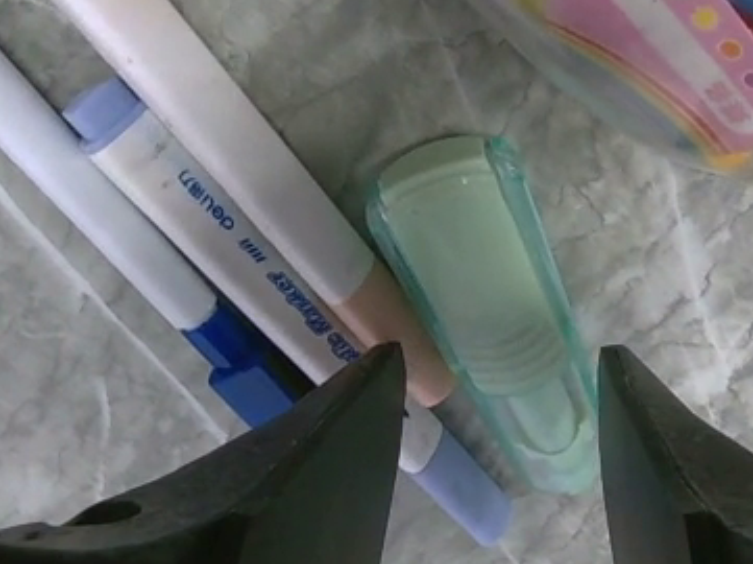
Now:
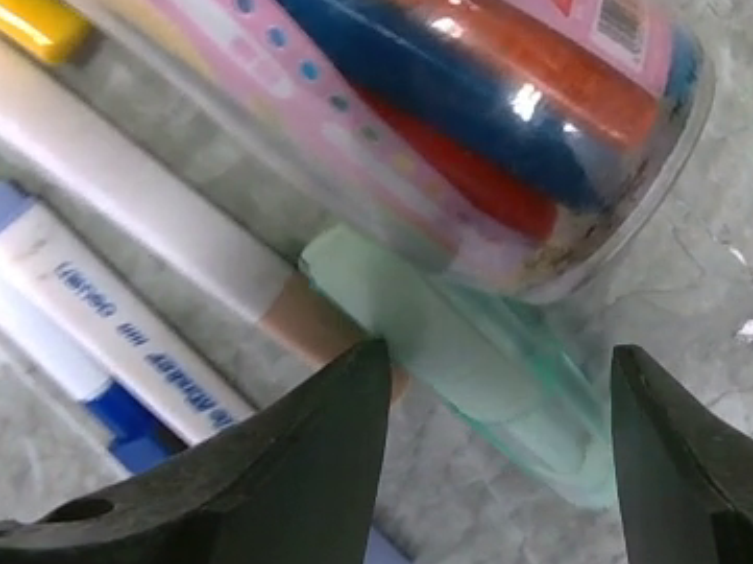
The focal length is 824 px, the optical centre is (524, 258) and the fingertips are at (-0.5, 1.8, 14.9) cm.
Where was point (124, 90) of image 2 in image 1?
out of view
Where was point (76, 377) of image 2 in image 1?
[177, 302]
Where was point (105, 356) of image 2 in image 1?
[220, 274]
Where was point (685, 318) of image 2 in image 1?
out of view
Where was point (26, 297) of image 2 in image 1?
[137, 208]
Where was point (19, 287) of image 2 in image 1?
[132, 196]
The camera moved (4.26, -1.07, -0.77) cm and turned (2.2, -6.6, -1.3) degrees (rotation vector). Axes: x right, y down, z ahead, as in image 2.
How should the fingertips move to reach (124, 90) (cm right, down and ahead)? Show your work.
In image 1: out of view, so can't triangulate
Depth ≈ 13.5 cm
Right of the camera = (x − centre x) × depth / focal length = (124 − 524) × 13.5 / 824 = -6.6 cm
Down from the camera = (y − centre y) × depth / focal length = (90 − 258) × 13.5 / 824 = -2.8 cm
From the fingertips = (right, down, depth) − fingertips = (-6.6, -2.8, 13.5) − (-0.5, 1.8, 14.9) = (-6.1, -4.6, -1.4) cm
Between the fingers? no
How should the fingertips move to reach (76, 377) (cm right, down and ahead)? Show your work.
In image 1: (177, 302)
Lens distortion: small
Corrected for the turn = (177, 302) rotated by (-2.2, 6.6, 1.3) degrees = (282, 325)
Disparity in x = 282 − 76 = 206 px
Pixels from centre = 282 − 524 = -242 px
Depth = (focal length × move right − pixels from centre × move ahead) / disparity = (824 × 4.26 − (-242) × (-0.77)) / 206 = (3510.24 − 186.34) / 206 = 3323.9 / 206 = 16.1 cm
Right of the camera = (x − centre x) × depth / focal length = (76 − 524) × 16.1 / 824 = -8.8 cm
Down from the camera = (y − centre y) × depth / focal length = (377 − 258) × 16.1 / 824 = 2.3 cm
From the fingertips = (right, down, depth) − fingertips = (-8.8, 2.3, 16.1) − (-0.5, 1.8, 14.9) = (-8.3, 0.5, 1.2) cm
Between the fingers? no
